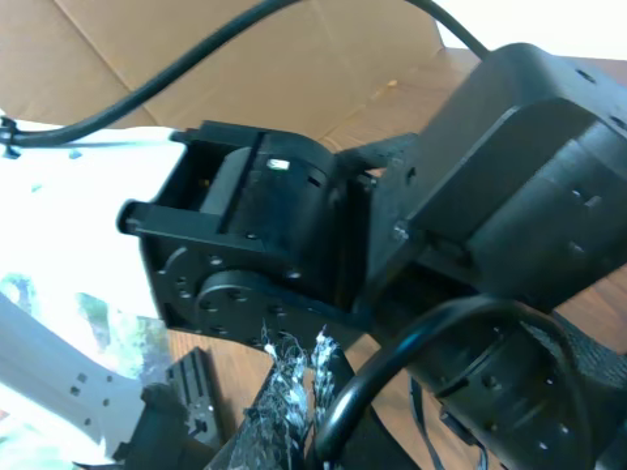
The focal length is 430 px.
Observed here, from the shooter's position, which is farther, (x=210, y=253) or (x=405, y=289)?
(x=405, y=289)

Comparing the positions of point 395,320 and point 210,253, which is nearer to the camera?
point 210,253

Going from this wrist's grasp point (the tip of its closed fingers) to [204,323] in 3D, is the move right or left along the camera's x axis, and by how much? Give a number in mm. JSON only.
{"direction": "left", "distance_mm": 31}

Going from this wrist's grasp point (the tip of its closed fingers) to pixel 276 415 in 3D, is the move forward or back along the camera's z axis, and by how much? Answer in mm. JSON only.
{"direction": "back", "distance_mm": 30}

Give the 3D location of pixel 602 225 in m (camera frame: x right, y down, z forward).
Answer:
(0.072, -0.002, 0.107)

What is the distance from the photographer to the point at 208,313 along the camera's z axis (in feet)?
0.428

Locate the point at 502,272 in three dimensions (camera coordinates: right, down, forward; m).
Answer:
(0.055, 0.011, 0.125)

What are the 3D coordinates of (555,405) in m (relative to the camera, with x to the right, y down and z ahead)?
(0.080, 0.056, 0.142)

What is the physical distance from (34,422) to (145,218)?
259mm

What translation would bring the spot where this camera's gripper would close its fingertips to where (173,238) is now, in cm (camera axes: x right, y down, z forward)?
(-3.7, -3.4, 2.5)

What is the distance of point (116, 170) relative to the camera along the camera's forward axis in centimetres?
13.9

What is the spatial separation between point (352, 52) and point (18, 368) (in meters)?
0.802

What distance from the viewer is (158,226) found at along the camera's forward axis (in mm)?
121

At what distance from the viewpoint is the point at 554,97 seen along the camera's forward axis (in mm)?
96

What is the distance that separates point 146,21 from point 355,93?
430mm

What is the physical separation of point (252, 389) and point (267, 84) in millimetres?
585

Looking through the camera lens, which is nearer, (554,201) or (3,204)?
(554,201)

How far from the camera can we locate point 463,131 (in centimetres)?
11.5

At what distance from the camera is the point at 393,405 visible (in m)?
0.420

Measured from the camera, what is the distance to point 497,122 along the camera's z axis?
101 mm

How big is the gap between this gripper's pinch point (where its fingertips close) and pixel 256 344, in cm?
4.7

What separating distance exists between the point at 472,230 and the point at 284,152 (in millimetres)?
71

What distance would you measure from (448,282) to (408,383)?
31.1 cm

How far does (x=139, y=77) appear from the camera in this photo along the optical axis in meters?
0.756

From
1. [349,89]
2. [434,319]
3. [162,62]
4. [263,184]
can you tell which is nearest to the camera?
[434,319]

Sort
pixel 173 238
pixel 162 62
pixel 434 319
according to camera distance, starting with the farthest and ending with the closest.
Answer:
1. pixel 162 62
2. pixel 173 238
3. pixel 434 319

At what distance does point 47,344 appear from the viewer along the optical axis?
1.002 ft
